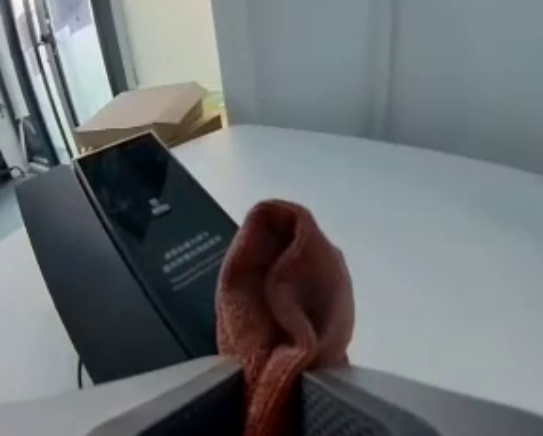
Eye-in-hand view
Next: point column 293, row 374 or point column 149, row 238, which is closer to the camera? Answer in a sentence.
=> In the comparison between point column 293, row 374 and point column 149, row 238, the closer to the camera is point column 293, row 374.
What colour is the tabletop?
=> White
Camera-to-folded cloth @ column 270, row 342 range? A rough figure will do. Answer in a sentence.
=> Measured from the camera, the folded cloth @ column 270, row 342 is 4 in away.
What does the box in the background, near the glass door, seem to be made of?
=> Brown cardboard
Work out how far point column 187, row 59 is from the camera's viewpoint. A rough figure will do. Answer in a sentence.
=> Point column 187, row 59 has a depth from the camera of 40 in.
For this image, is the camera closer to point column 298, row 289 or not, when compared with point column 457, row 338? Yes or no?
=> Yes.
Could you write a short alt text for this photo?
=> A gripper holds a reddish-brown cloth above a white table with a black screen device on it.
